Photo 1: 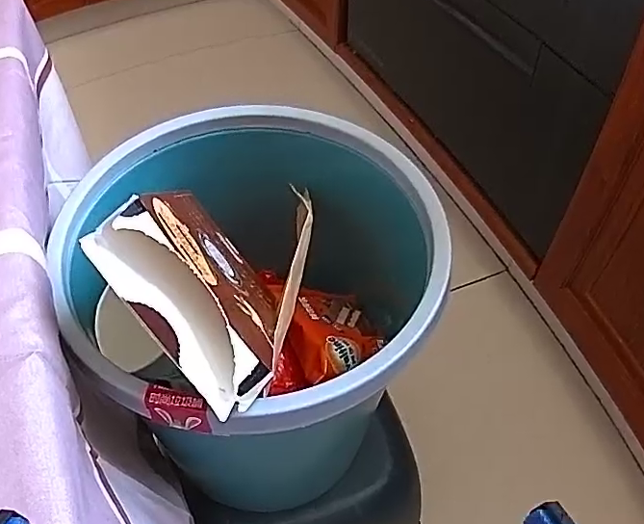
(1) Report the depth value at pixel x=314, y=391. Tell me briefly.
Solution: 0.266 metres from the camera.
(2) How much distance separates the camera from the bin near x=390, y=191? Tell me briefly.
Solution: Around 0.380 metres.
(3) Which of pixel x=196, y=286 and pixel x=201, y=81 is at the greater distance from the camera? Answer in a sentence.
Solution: That would be pixel x=201, y=81.
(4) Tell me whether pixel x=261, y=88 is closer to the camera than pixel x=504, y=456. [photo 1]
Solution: no
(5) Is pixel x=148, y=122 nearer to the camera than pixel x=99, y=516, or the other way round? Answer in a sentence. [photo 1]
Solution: Pixel x=99, y=516 is closer to the camera.
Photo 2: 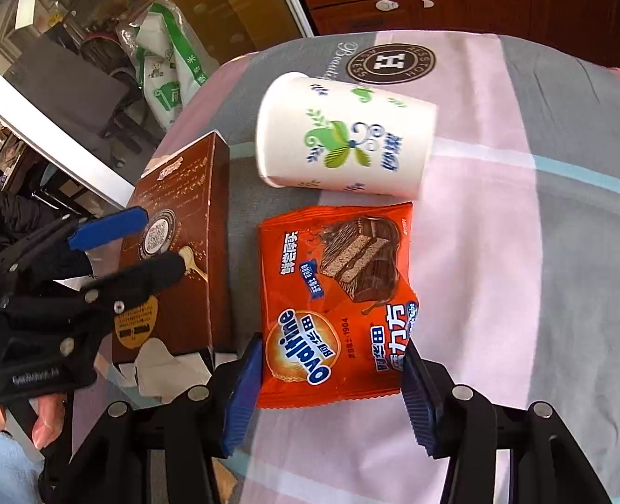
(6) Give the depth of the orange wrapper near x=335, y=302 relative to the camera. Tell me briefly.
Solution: Looks like 0.107 metres.
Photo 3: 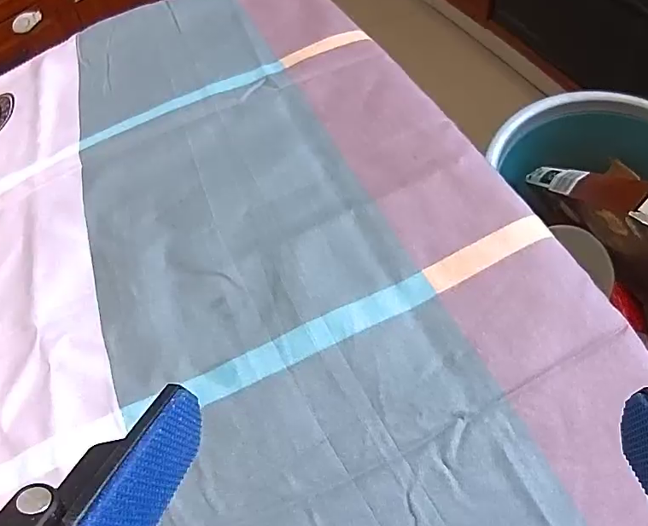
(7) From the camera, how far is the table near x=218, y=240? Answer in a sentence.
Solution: The camera is 0.271 metres from the table near x=218, y=240.
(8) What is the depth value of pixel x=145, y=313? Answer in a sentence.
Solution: Its depth is about 0.252 metres.
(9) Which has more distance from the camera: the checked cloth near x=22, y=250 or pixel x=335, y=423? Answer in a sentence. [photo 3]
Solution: I'd go with the checked cloth near x=22, y=250.
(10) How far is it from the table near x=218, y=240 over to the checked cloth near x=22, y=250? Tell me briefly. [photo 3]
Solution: Straight line: 0.137 metres.
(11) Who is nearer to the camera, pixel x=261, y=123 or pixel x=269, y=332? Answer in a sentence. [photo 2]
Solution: Pixel x=269, y=332 is nearer the lens.
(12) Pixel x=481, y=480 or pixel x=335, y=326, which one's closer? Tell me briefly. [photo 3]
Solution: pixel x=481, y=480
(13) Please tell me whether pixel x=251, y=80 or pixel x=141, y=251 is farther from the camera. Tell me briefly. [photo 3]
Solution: Probably pixel x=251, y=80.
